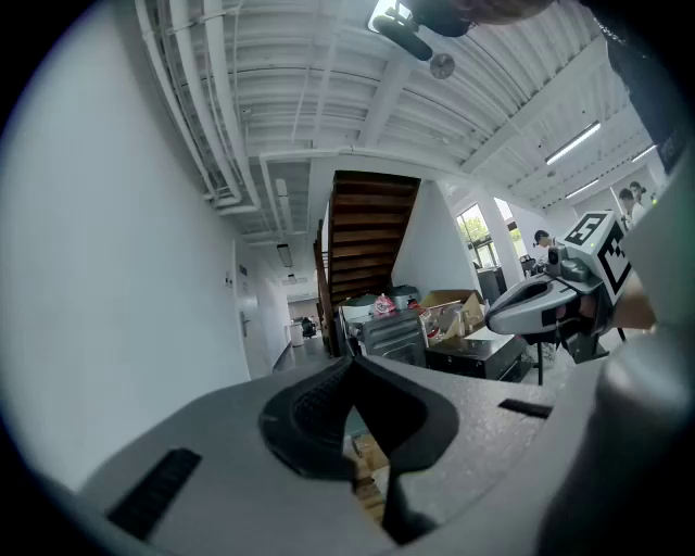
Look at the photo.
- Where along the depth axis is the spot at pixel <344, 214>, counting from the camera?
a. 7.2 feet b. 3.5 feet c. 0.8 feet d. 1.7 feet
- a.
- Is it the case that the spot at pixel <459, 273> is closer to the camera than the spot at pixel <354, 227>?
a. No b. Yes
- b.
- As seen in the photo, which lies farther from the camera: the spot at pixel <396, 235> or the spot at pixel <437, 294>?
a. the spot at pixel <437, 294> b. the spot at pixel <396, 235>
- b.
